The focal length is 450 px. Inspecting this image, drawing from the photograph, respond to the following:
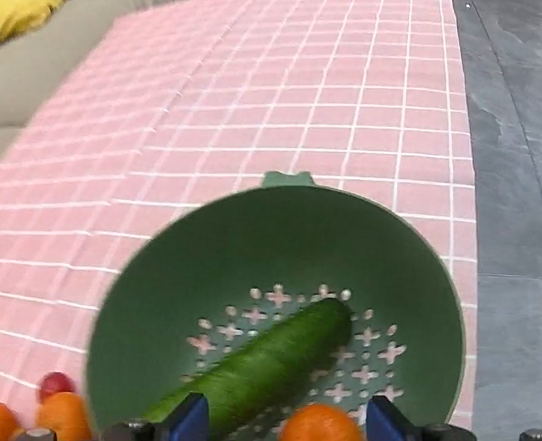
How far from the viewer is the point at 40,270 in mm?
399

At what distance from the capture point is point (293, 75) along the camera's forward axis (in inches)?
20.99

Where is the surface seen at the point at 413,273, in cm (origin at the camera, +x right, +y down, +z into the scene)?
(8.0, 2.8, 24.5)

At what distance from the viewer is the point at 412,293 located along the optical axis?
25.0 cm

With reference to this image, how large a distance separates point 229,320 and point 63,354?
0.145m

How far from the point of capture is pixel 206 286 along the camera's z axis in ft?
0.990

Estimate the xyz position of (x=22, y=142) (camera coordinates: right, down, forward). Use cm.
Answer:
(-37.0, -12.9, 60.1)

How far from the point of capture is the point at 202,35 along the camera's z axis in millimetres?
686

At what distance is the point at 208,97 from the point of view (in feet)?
1.760

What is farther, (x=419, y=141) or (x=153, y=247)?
(x=419, y=141)

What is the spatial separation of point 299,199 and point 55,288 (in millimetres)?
247

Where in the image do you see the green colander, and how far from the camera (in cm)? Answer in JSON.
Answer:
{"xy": [277, 229], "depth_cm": 29.4}

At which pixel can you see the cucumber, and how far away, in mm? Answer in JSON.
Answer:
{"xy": [271, 367], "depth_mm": 235}

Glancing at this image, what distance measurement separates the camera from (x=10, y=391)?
314 millimetres

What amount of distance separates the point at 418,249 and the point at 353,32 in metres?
0.455

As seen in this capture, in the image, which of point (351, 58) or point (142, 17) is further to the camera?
point (142, 17)

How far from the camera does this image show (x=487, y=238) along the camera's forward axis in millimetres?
810

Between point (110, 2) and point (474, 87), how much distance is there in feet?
3.264

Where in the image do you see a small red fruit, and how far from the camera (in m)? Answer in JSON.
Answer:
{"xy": [57, 383], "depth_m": 0.286}

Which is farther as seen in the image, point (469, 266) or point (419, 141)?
point (419, 141)
